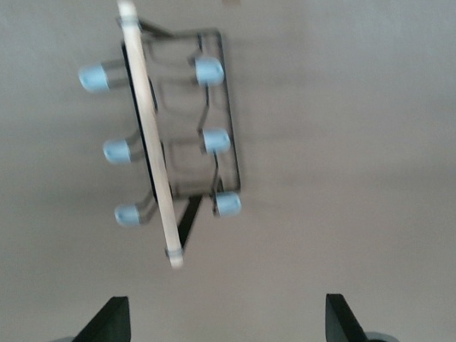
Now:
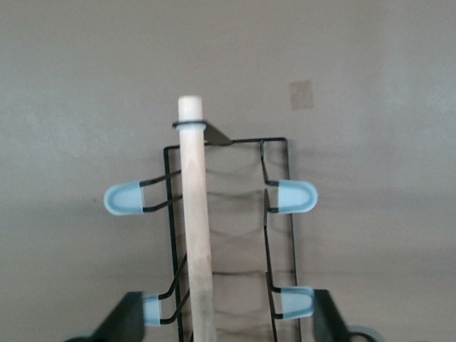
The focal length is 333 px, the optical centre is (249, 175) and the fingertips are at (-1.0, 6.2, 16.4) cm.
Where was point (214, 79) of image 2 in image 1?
out of view
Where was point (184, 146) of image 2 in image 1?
[127, 40]
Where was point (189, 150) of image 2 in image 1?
[130, 42]
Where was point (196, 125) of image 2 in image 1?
[132, 20]
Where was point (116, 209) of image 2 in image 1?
[89, 88]
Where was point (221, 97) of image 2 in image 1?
out of view
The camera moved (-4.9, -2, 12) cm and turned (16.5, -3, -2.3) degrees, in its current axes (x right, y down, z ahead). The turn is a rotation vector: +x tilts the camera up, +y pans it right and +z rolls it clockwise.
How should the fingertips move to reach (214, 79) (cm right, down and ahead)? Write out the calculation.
Match in image 1: out of view, so can't triangulate
Estimated depth ≈ 35.3 cm
Right of the camera ≈ -3.8 cm
Down from the camera ≈ -10.3 cm
Offset = (right, down, depth) − fingertips = (-3.8, -10.3, 35.3) − (-1.0, 6.2, 16.4) = (-2.8, -16.5, 18.9) cm
Between the fingers? no
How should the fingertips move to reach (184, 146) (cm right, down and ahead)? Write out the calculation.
Match in image 1: (127, 40)
Lens distortion: small, but the shift is too small to rely on once the turn is undone
Estimated depth ≈ 17.9 cm
Right of the camera = (x − centre x) × depth ÷ focal length = (184 − 249) × 17.9 ÷ 333 = -3.5 cm
Down from the camera = (y − centre y) × depth ÷ focal length = (146 − 175) × 17.9 ÷ 333 = -1.6 cm
Offset = (right, down, depth) − fingertips = (-3.5, -1.6, 17.9) − (-1.0, 6.2, 16.4) = (-2.5, -7.8, 1.5) cm
Between the fingers? no
